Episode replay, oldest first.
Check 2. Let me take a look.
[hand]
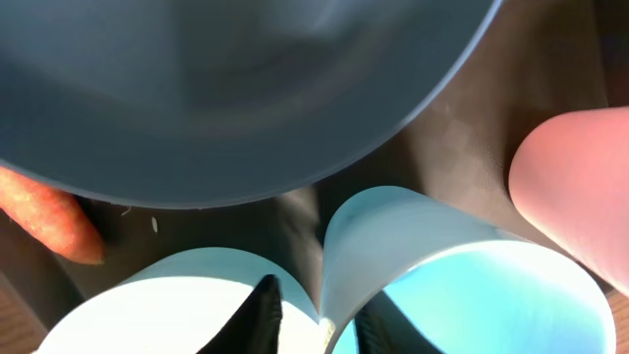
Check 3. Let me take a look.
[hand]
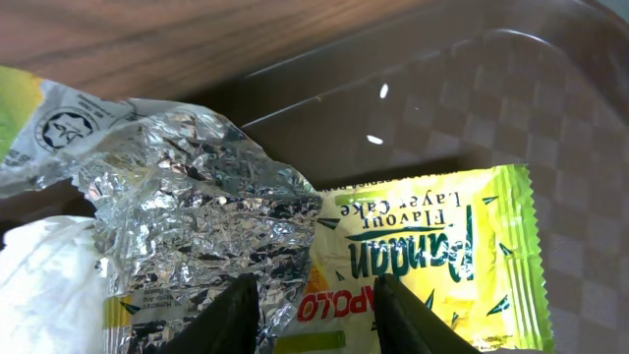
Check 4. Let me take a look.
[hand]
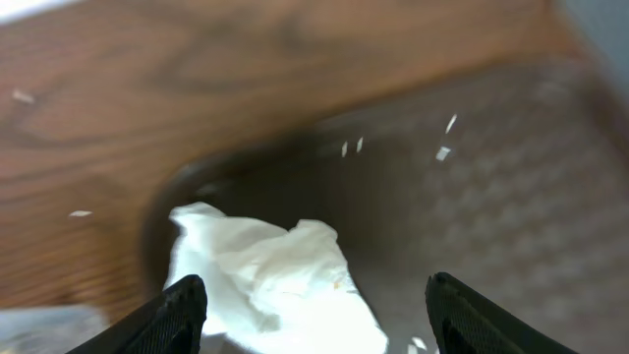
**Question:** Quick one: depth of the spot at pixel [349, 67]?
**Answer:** 8.5 inches.

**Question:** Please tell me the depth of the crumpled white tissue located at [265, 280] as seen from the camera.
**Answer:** 5.7 inches.

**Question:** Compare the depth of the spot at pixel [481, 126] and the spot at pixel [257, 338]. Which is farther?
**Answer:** The spot at pixel [481, 126].

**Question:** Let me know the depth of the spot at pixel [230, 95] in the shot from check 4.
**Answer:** 8.4 inches.

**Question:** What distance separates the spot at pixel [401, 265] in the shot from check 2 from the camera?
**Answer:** 2.8 inches.

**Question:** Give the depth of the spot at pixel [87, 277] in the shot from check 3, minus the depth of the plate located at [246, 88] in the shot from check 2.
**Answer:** -1.9 inches.

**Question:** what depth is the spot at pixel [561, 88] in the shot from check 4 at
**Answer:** 8.0 inches.

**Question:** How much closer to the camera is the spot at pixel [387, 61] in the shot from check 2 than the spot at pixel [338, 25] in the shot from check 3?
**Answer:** 0.9 inches.

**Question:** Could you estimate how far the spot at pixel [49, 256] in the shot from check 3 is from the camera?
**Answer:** 3.5 inches.

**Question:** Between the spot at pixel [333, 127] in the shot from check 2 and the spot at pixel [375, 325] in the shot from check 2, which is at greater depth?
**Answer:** The spot at pixel [333, 127] in the shot from check 2.

